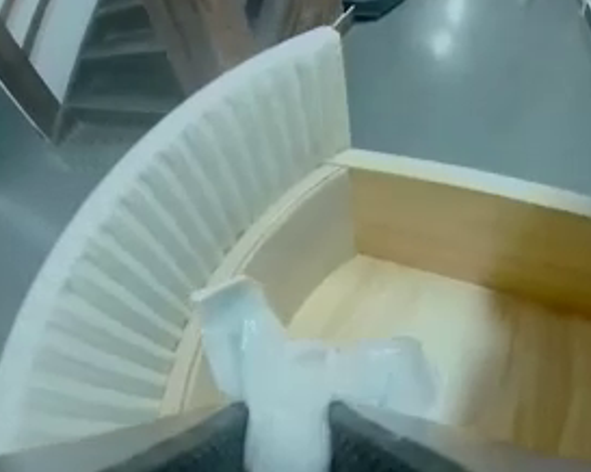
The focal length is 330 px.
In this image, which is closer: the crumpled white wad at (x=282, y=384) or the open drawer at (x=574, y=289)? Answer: The crumpled white wad is nearer.
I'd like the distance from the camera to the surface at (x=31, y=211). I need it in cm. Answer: Roughly 124.8 centimeters.
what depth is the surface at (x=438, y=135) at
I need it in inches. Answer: Around 40.6 inches.
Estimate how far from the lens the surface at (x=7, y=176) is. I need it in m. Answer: Its depth is about 1.464 meters.
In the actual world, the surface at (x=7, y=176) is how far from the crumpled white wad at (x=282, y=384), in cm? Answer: 214.5 centimeters or so.
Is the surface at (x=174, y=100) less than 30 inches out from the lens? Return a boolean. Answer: False
